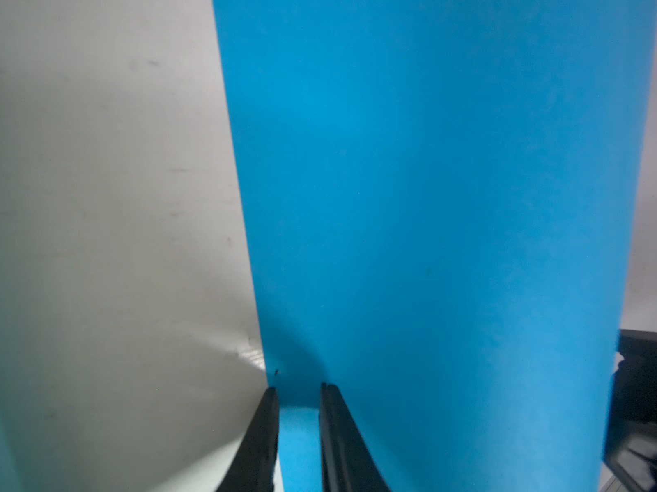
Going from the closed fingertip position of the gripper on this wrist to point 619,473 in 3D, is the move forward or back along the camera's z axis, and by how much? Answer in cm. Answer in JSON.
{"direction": "forward", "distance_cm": 7.2}

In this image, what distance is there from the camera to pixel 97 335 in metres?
0.065

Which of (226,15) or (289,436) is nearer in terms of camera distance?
(226,15)

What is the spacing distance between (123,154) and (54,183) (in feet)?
0.049

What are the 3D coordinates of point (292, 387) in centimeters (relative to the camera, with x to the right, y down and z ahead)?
(-1.3, 4.6, 9.6)

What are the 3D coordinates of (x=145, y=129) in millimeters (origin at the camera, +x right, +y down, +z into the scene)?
(-44, -26, 62)

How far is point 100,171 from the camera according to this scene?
59mm

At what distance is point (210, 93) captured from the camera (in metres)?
0.068

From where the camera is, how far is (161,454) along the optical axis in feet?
0.258

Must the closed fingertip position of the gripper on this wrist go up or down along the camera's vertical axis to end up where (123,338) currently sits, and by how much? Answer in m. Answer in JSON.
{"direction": "up", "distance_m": 0.026}

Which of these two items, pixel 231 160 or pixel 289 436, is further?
pixel 289 436

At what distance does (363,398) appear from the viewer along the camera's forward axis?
4.19 inches

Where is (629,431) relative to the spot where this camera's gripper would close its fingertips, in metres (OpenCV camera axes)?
(0.162, 0.040, 0.064)

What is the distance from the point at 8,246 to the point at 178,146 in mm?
41

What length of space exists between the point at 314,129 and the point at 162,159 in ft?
0.135

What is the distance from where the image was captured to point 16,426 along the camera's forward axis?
0.059 meters

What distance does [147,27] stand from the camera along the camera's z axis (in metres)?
0.059

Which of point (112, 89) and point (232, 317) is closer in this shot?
point (112, 89)

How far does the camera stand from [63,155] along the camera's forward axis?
0.180 feet

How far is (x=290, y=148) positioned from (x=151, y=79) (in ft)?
0.121

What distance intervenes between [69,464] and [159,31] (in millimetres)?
104

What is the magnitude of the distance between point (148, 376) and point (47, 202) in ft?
0.158

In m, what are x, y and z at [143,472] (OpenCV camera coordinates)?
(-0.054, 0.062, 0.076)

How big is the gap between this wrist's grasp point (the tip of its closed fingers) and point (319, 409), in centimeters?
0.8

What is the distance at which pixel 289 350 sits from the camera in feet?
0.306
